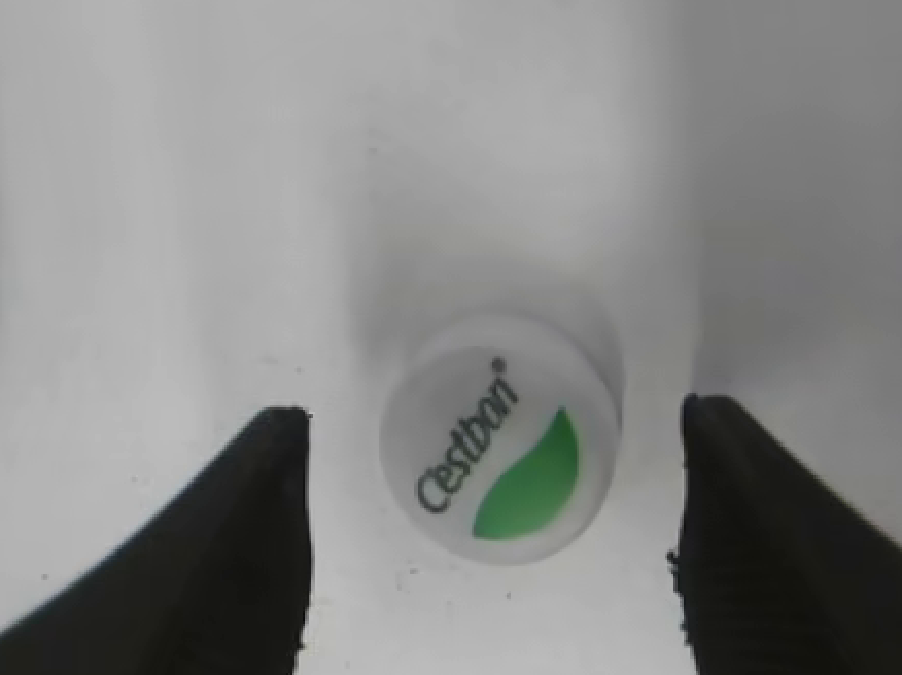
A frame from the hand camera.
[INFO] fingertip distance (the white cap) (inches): 0.3
